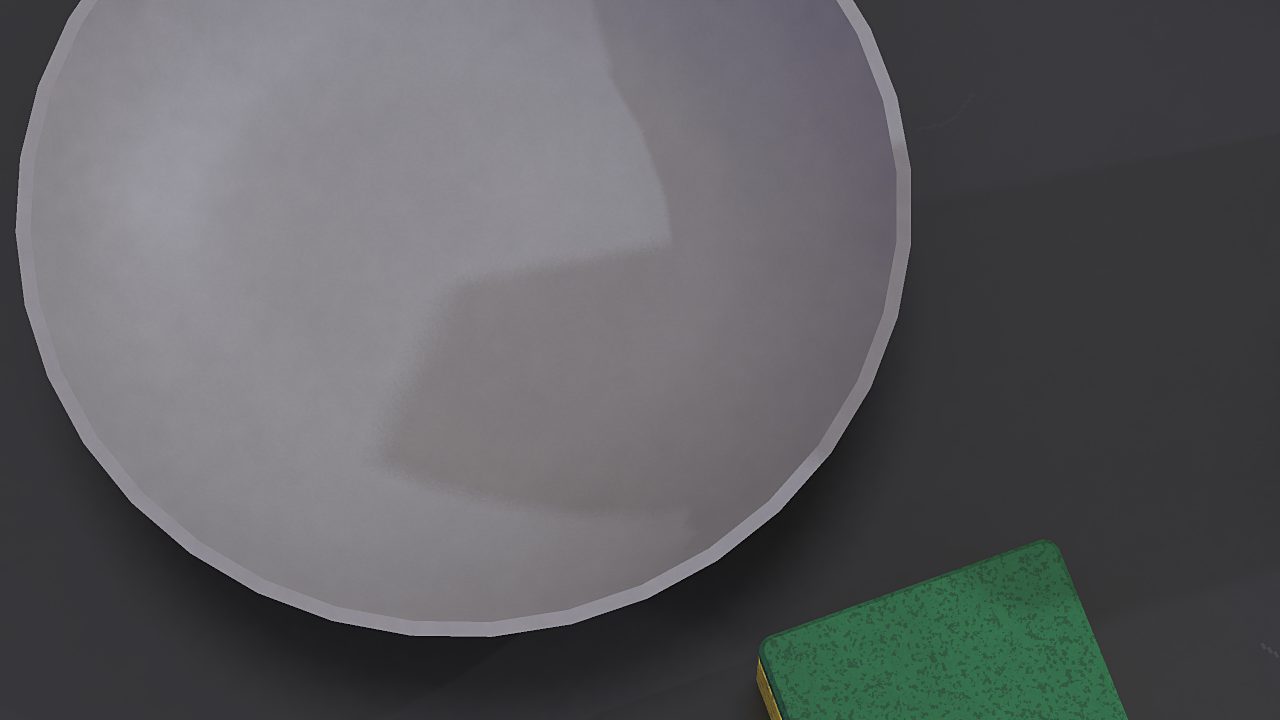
Can you tell how far the bowl seen at (x=463, y=285) is from the camera? Answer: 0.900 meters
What's the depth to point (x=760, y=445)? Answer: 0.871 meters
Quick one: depth of point (x=805, y=706)? Answer: 0.849 meters
What is the distance between the camera and point (x=200, y=555)? Answer: 0.847 meters
Can you tell if point (x=680, y=613) is more than 1.5 meters away from the camera? (Y/N) Answer: N
Give me the depth of point (x=29, y=427). Answer: 0.896 meters
Range to point (x=1131, y=525)? Answer: 0.889 meters
